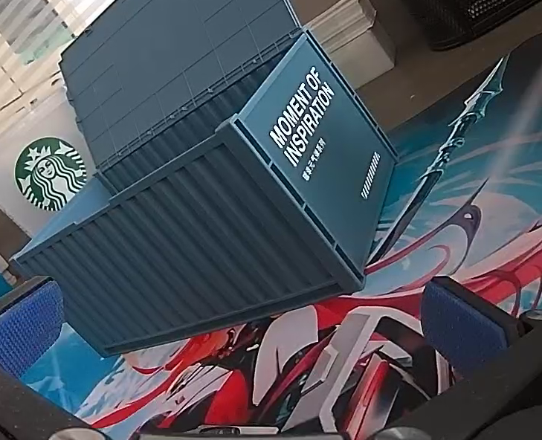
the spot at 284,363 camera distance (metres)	0.240
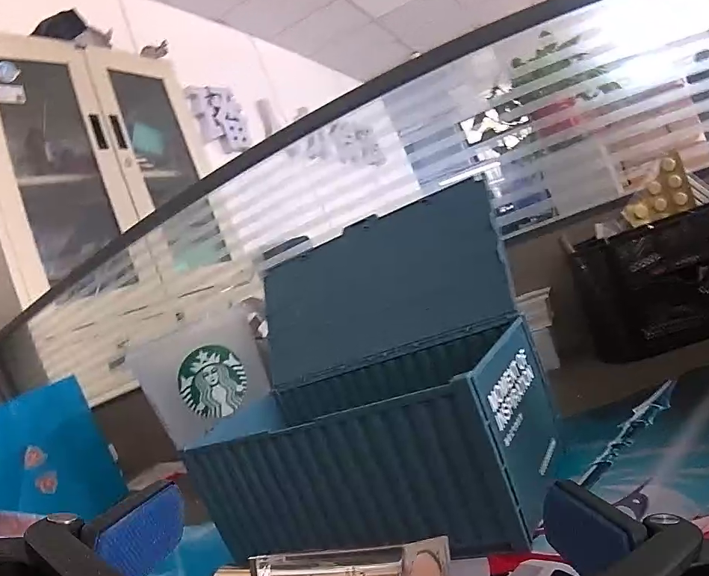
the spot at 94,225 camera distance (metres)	1.271
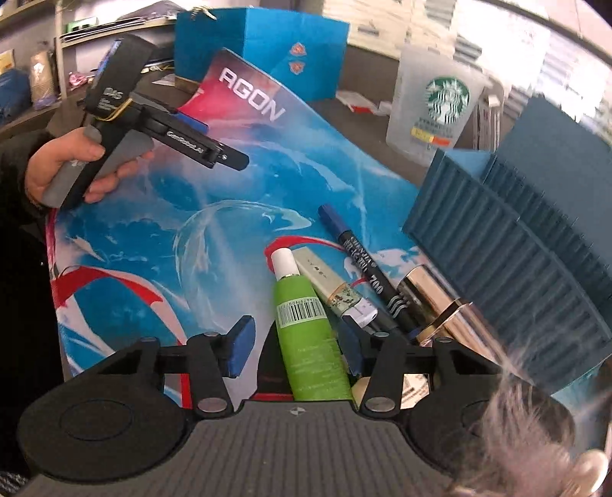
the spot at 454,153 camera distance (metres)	0.216
